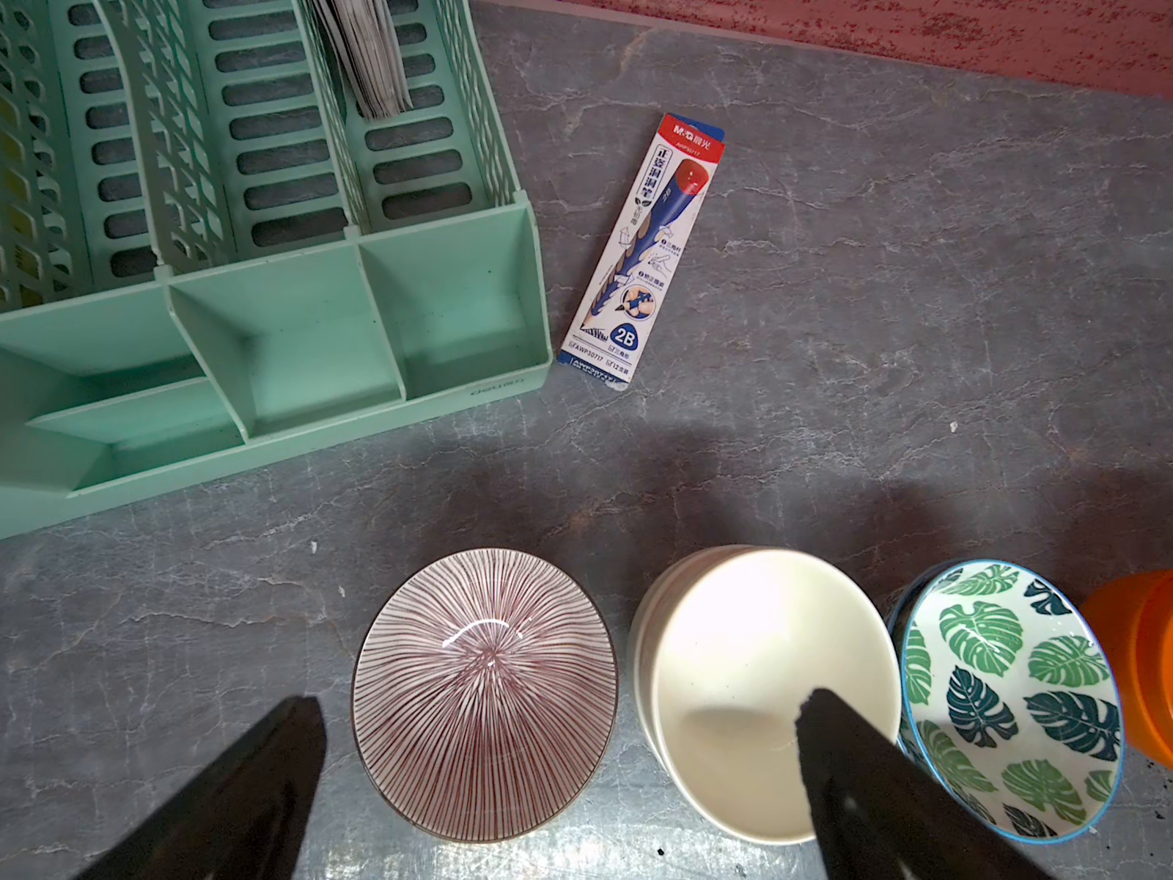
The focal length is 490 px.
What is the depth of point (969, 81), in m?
0.40
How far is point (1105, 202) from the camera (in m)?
0.40
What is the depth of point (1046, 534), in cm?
34.0
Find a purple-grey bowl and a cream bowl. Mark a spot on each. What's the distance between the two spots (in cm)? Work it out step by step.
Purple-grey bowl: pixel (483, 701), depth ≈ 25.2 cm
Cream bowl: pixel (759, 672), depth ≈ 26.4 cm
Gap in the image plane ≈ 14.6 cm
Depth gap = 26.4 - 25.2 = 1.2 cm
Distance = sqrt(gap in the image plane^2 + depth gap^2) = sqrt(14.6^2 + 1.2^2) = 14.6 cm
